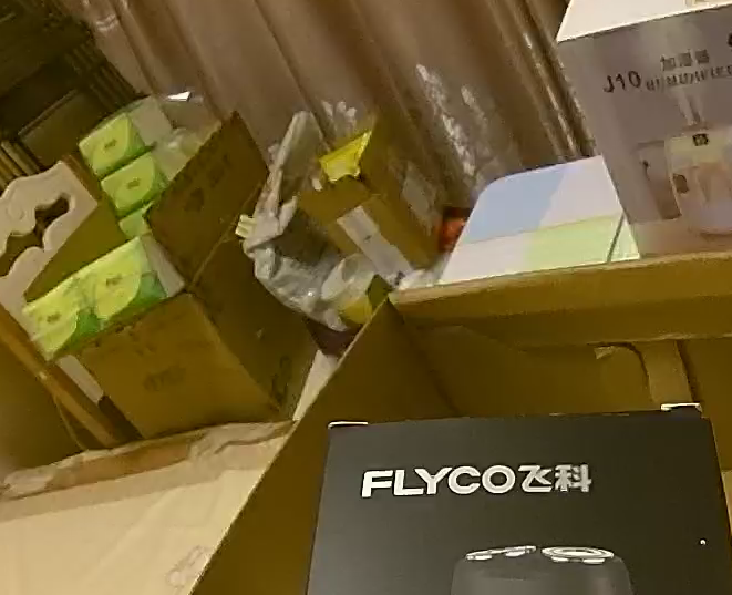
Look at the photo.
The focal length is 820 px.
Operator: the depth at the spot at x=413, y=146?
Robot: approximately 5.7 feet
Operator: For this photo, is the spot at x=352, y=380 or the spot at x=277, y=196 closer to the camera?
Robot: the spot at x=352, y=380
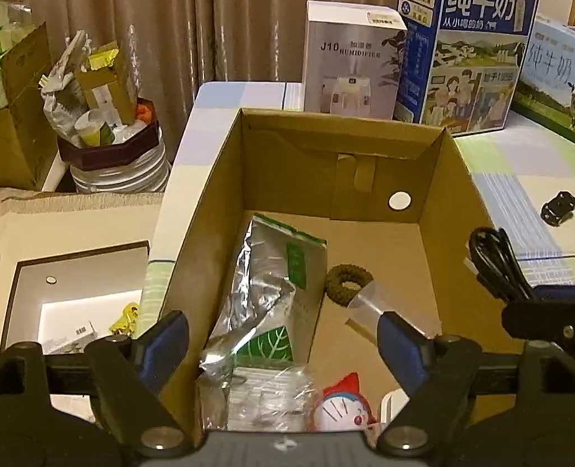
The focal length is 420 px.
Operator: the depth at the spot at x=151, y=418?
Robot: approximately 0.2 feet
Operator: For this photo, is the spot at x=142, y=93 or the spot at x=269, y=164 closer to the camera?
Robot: the spot at x=269, y=164
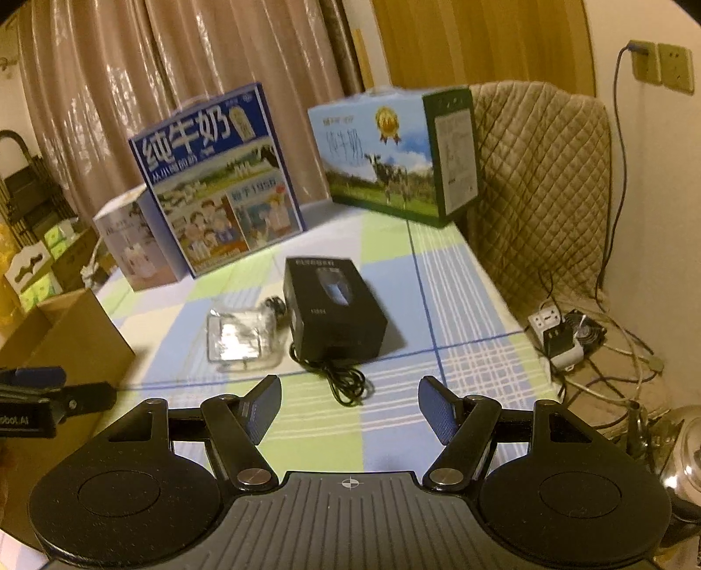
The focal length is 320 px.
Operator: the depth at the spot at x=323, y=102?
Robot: approximately 4.0 feet
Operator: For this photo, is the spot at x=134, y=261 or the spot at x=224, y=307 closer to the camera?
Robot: the spot at x=224, y=307
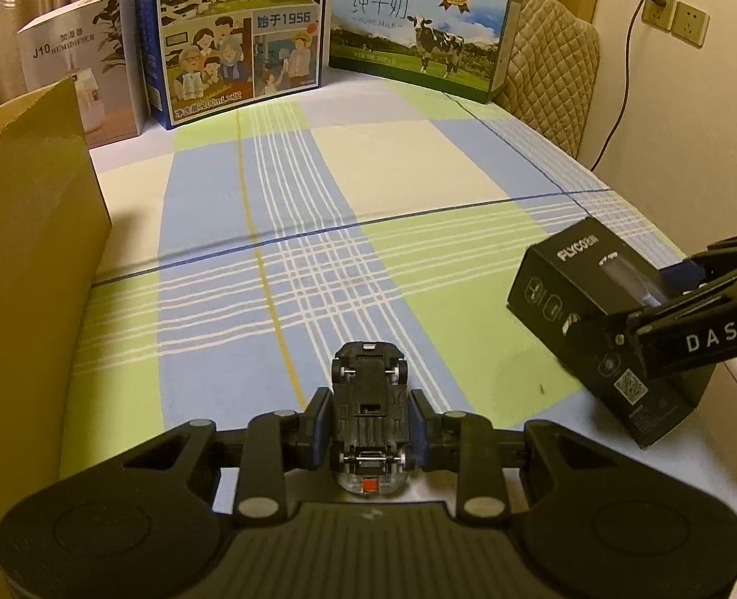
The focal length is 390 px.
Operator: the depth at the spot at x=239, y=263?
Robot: approximately 0.8 feet
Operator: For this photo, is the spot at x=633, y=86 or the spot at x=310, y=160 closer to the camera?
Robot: the spot at x=310, y=160
